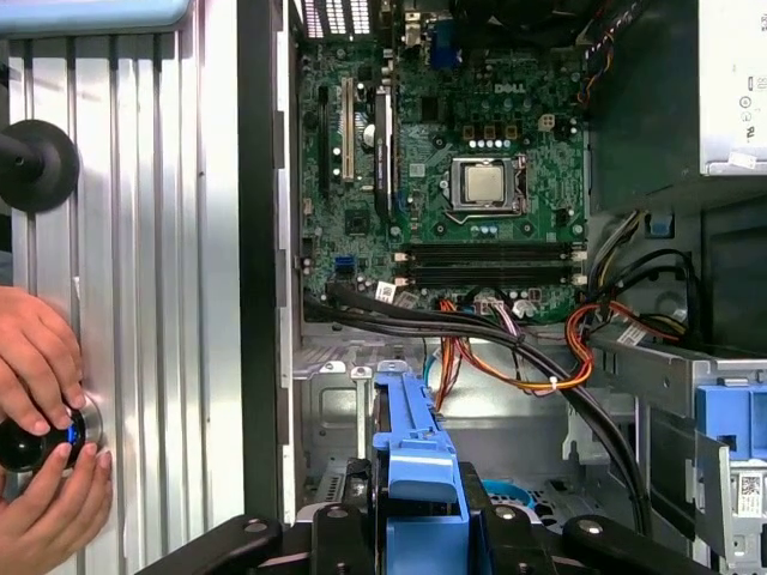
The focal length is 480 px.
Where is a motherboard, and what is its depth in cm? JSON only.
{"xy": [444, 161], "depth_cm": 41.2}
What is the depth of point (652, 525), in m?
0.305
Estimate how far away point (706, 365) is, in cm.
26.6
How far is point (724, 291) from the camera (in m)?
0.389
